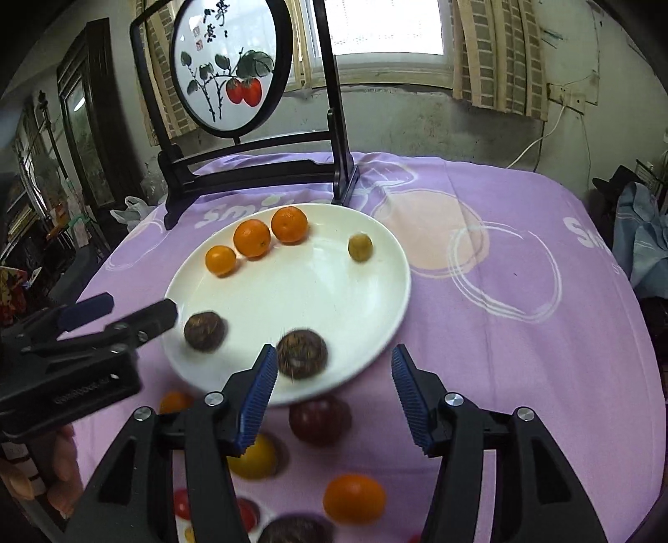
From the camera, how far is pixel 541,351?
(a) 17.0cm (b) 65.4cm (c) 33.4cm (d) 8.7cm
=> a
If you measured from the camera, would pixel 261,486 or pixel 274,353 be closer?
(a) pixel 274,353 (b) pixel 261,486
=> a
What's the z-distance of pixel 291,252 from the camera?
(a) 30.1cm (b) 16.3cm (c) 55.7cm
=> a
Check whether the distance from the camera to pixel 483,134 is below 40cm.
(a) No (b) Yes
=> a
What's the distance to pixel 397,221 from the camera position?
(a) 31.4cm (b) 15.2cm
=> a
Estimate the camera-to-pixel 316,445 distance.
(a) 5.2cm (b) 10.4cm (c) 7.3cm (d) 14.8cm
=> d
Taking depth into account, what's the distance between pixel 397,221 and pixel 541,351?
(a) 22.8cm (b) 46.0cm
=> a
